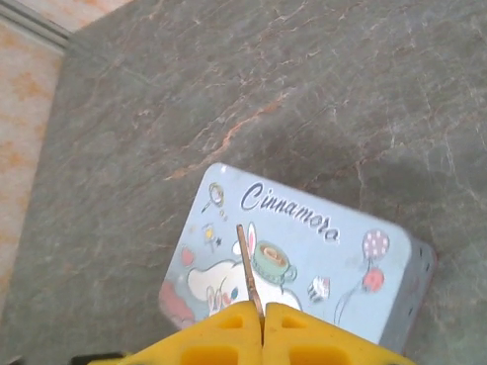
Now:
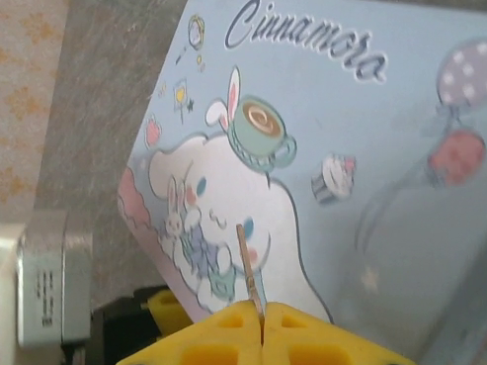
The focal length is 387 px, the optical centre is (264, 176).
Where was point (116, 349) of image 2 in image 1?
out of view
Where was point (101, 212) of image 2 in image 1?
[112, 273]
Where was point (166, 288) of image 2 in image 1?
hidden
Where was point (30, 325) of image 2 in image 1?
out of view
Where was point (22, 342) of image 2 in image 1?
out of view
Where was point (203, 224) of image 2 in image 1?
hidden
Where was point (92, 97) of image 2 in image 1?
[96, 165]
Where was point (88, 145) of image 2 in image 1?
[92, 210]
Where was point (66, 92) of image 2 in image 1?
[60, 153]
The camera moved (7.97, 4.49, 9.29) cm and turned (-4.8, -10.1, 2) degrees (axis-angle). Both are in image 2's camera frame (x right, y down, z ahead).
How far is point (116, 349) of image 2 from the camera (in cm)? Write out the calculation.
Match in image 1: out of view, so can't triangulate
Depth ≈ 17.7 cm
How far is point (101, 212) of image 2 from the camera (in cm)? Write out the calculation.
Match in image 1: (112, 273)
Lens distortion: small
With the camera's turn undone = (112, 273) rotated by (4.8, 10.1, -2) degrees = (191, 239)
Parallax in x = 191 − 101 = 90 px
Pixels from centre = 191 − 264 = -73 px
Depth = (focal length × move right − pixels from centre × move ahead) / parallax = (387 × 7.97 − (-73) × 9.29) / 90 = (3084.39 − (-678.17)) / 90 = 3762.56 / 90 = 41.8 cm
